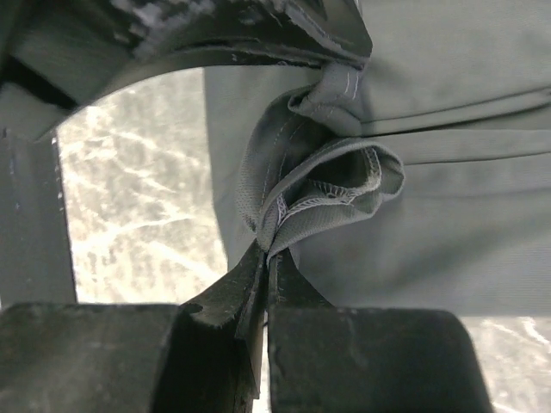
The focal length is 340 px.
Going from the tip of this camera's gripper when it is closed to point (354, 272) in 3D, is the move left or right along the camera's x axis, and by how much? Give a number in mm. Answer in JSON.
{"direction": "right", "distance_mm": 52}

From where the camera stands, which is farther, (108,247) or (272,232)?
(108,247)

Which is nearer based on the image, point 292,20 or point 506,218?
point 292,20

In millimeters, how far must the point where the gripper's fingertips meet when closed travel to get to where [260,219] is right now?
25

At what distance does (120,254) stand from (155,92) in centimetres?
14.4

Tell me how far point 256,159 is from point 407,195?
0.109 meters

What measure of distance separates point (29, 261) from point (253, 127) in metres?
0.287

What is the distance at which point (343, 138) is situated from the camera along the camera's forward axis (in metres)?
0.159

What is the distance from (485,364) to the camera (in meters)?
0.197

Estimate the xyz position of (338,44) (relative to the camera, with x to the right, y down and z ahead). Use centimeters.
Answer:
(1.9, -5.4, 11.3)

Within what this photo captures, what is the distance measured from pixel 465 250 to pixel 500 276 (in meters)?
0.023

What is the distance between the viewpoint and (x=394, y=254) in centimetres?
21.0

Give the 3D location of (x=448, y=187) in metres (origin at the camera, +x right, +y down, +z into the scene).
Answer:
(0.096, -0.010, 0.195)

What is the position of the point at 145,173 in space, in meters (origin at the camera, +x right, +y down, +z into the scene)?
(-0.114, -0.026, 0.281)

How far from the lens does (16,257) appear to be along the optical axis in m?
0.353

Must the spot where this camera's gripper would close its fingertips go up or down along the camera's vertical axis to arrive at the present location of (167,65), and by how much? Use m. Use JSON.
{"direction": "up", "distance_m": 0.053}

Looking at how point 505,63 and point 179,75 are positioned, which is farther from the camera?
point 179,75

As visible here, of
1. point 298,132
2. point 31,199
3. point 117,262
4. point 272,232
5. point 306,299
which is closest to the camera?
point 306,299

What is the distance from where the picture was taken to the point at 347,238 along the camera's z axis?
220 millimetres

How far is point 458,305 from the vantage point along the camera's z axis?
199 mm

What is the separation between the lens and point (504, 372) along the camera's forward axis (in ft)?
0.635

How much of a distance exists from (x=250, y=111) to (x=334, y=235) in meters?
0.104

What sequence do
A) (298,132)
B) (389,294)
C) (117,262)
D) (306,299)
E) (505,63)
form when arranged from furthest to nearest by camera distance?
(117,262), (389,294), (505,63), (298,132), (306,299)

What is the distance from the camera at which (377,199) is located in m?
0.169

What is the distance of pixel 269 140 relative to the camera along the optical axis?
0.143 metres

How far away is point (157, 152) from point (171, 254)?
8.4 centimetres

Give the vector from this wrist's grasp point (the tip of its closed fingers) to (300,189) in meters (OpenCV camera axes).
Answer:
(0.014, -0.025, 0.008)
